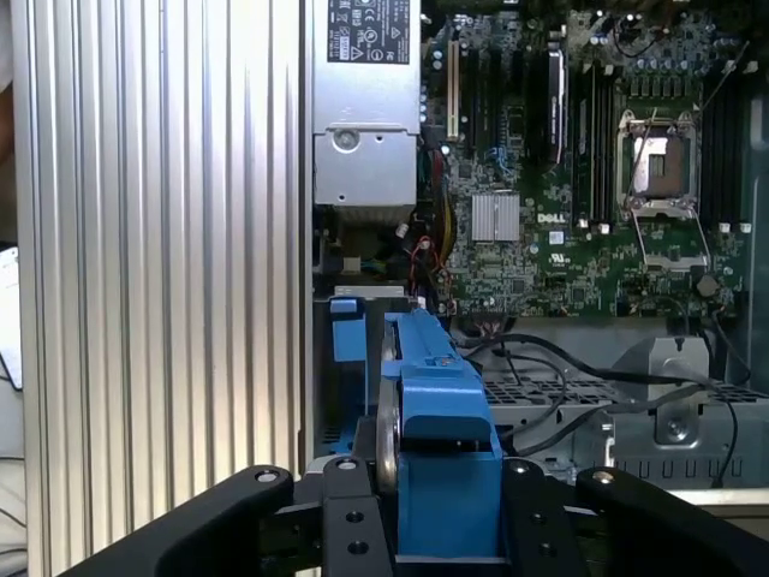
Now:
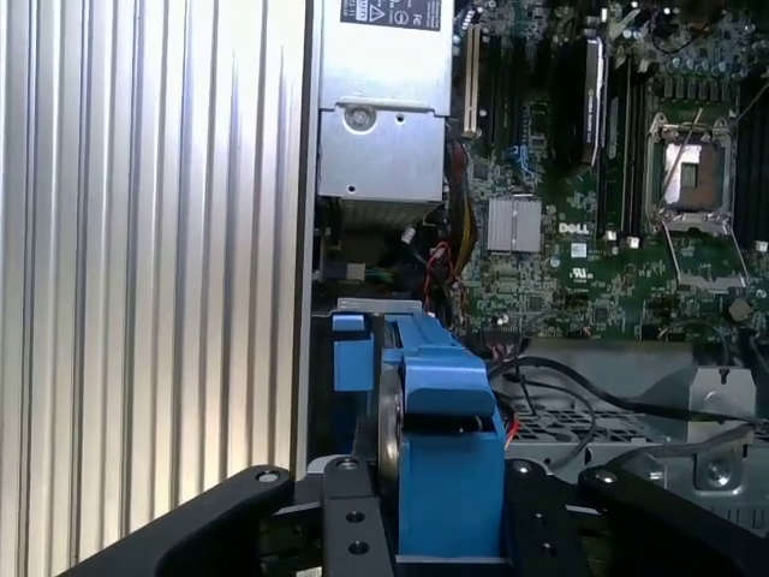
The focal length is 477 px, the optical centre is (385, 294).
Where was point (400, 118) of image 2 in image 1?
[379, 137]
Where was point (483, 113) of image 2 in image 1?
[464, 119]
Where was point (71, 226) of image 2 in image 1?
[114, 234]
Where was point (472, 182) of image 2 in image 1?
[458, 181]
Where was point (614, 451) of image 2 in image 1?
[581, 411]
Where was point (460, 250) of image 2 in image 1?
[444, 242]
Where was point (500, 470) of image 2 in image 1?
on the gripper
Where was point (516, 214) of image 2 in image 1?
[497, 208]
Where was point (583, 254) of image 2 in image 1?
[560, 241]
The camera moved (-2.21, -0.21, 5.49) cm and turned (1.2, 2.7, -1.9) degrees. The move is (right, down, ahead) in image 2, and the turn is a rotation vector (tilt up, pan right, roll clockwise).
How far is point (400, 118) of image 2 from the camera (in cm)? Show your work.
Match in image 1: (379, 137)
Lens distortion: small
Without the rotation = (379, 137) rotated by (-1.2, -2.7, 1.9) degrees = (362, 147)
Shift in x = 362 - 400 = -38 px
Pixels from centre = 362 - 385 = -23 px
Depth = (focal length · move right - pixels from centre · move ahead) / shift = (477 · (-2.21) - (-23) · 5.49) / (-38) = (-1054.17 - (-126.27)) / (-38) = -927.9 / (-38) = 24.4 cm
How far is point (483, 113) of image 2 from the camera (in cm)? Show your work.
Match in image 1: (464, 119)
Lens distortion: small
Without the rotation = (464, 119) rotated by (-1.2, -2.7, 1.9) degrees = (446, 134)
Shift in x = 446 - 483 = -37 px
Pixels from centre = 446 - 385 = 61 px
Depth = (focal length · move right - pixels from centre · move ahead) / shift = (477 · (-2.21) - 61 · 5.49) / (-37) = (-1054.17 - 334.89) / (-37) = -1389.06 / (-37) = 37.5 cm
